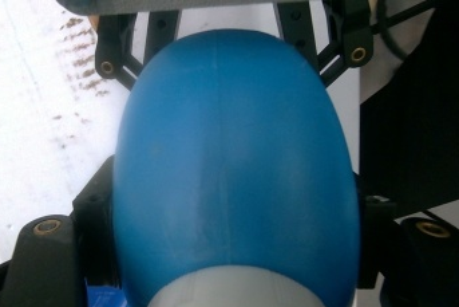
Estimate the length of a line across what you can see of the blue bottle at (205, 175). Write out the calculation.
Actual span: about 6.0 cm
Edges: (114, 175), (352, 175)
Span in the image = 352 - 114 = 238 px
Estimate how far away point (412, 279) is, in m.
0.060
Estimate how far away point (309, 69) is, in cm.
7.5
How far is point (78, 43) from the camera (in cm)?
26.6
